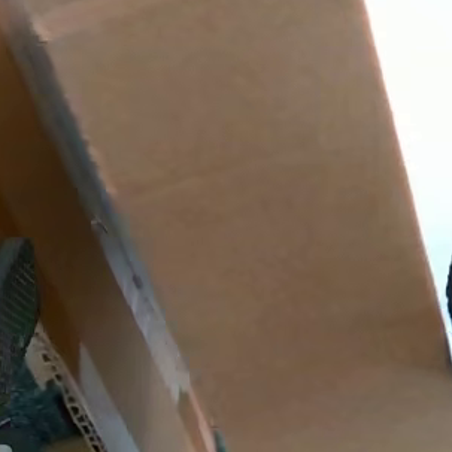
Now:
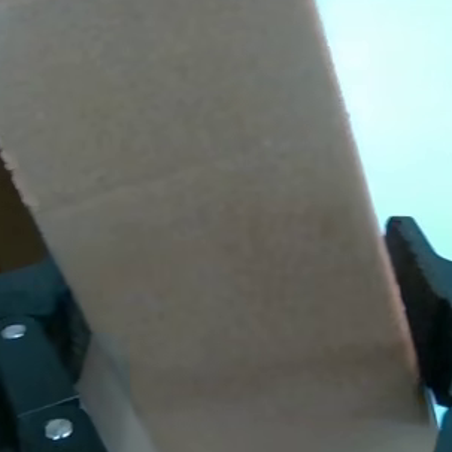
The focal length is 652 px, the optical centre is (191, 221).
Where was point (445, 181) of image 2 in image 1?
out of view
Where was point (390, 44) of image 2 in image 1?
[405, 56]
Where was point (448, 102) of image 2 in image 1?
out of view
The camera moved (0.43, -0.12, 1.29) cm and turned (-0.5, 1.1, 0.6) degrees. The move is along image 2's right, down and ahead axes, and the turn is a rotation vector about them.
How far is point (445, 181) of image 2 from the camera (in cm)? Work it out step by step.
In image 1: out of view, so can't triangulate
Estimated depth ~ 36.6 cm
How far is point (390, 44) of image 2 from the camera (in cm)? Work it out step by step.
In image 1: (405, 56)
Lens distortion: small
Without the rotation = (405, 56) rotated by (0.5, -1.1, -0.6) degrees = (390, 49)
Shift in y = 49 - 44 = 5 px, too small to triangulate
Estimated depth ~ 33.0 cm
